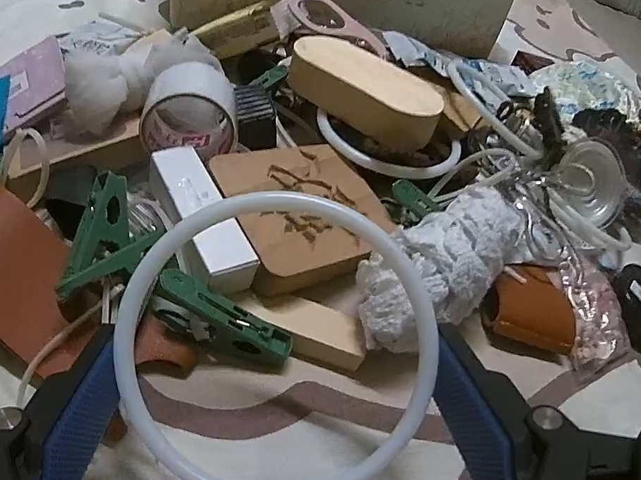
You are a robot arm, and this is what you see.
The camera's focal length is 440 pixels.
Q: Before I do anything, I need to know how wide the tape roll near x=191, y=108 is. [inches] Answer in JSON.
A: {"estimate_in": 1.5}
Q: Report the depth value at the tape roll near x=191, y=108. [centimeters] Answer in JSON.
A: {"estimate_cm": 17.8}
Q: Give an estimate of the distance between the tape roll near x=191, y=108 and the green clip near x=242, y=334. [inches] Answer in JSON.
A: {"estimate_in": 3.8}
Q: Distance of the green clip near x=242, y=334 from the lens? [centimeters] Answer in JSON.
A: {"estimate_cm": 14.4}
